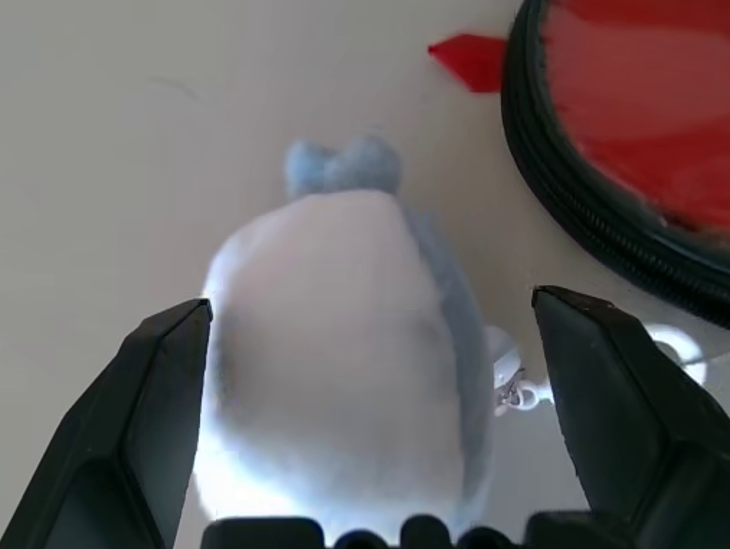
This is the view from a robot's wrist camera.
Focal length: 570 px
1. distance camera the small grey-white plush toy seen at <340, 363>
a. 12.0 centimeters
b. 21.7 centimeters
a
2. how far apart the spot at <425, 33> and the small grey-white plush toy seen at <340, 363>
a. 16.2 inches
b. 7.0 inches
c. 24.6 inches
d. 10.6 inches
b
